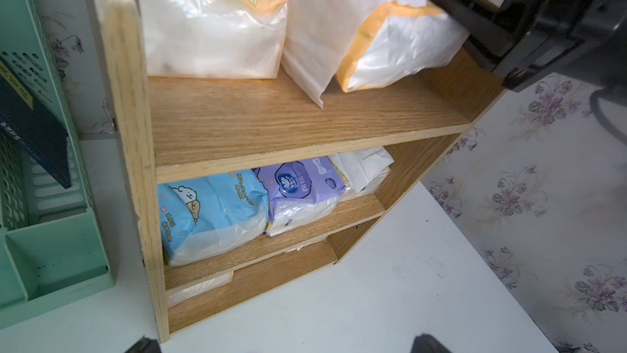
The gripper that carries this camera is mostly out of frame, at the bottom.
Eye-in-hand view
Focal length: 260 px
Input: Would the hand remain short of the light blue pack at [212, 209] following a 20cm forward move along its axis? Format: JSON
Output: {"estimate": false}
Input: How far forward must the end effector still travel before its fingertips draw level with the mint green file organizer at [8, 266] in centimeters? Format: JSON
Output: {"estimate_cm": 19.2}
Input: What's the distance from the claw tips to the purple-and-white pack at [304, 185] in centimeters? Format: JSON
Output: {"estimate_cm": 20.4}
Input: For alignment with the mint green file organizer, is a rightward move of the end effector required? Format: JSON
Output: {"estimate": false}
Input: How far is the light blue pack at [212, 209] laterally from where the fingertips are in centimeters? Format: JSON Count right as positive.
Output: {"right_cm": -6.7}
